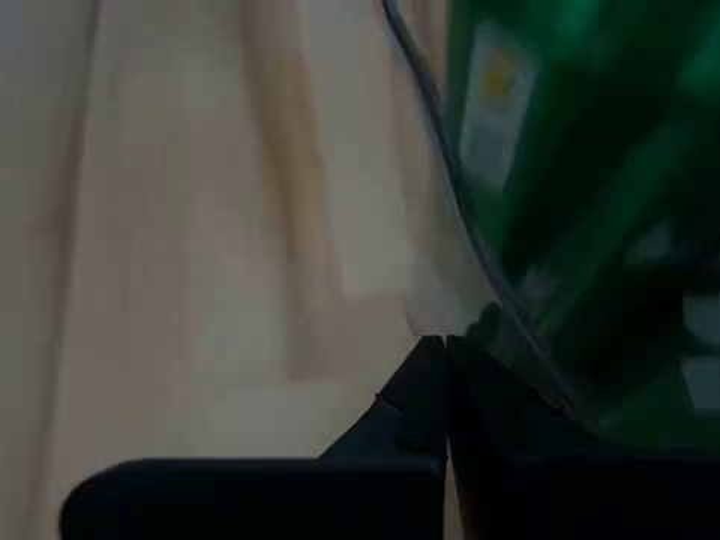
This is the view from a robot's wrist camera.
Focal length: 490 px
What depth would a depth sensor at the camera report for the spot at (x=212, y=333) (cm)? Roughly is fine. 16
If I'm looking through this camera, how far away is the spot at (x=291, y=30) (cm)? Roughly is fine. 23
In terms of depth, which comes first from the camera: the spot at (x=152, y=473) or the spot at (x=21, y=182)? spot at (x=152, y=473)
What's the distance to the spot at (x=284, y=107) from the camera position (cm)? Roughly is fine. 21
